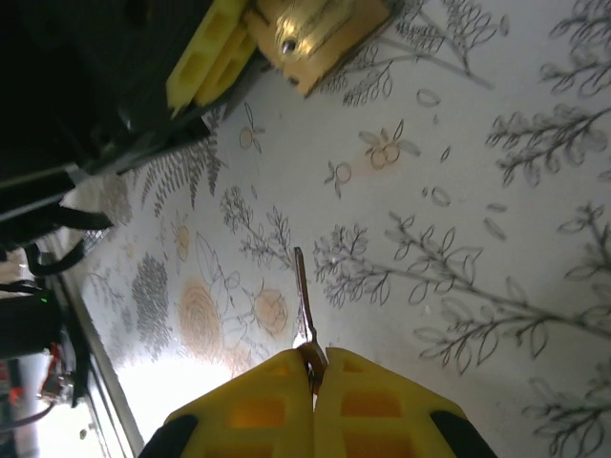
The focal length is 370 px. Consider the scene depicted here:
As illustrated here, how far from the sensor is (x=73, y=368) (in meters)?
0.337

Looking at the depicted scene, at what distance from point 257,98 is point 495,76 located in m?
0.085

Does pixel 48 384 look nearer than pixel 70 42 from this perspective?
No

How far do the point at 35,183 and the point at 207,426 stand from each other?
0.231ft

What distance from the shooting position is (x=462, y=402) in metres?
0.083

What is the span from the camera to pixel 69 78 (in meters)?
0.087

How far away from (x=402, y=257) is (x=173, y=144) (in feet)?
0.272

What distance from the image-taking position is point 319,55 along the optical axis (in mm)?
93

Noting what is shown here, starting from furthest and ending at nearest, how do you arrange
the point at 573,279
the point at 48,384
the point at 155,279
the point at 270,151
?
the point at 48,384 > the point at 155,279 > the point at 270,151 > the point at 573,279

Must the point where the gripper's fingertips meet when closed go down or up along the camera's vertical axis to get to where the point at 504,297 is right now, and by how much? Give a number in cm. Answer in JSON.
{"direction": "up", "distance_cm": 2.1}

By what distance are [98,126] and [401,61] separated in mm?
76

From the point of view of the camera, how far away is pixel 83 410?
34.6 centimetres

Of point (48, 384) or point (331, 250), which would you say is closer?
point (331, 250)

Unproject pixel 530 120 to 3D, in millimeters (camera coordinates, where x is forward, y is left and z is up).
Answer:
(72, -43, 21)

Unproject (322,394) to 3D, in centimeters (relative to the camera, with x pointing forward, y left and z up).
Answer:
(6.9, -0.3, -3.1)

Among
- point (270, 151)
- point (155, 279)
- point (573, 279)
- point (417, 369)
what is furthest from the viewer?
point (155, 279)

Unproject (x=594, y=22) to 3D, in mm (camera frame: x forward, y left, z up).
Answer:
(65, -50, 36)

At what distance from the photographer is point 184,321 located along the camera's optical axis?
186mm

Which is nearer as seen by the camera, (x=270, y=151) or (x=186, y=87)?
(x=186, y=87)

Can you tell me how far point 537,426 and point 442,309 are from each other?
28 mm

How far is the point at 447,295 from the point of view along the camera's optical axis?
0.086 metres

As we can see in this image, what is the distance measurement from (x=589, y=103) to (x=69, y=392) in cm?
44.1

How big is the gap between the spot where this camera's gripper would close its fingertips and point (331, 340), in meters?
0.020

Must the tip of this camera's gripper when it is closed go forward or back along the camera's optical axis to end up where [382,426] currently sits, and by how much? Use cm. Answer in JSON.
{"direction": "back", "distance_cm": 3.4}

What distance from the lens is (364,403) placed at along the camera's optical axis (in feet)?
0.235

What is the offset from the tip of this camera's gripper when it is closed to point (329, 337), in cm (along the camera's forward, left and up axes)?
(2.0, -0.5, 0.3)

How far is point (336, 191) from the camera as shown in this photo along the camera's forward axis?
110mm
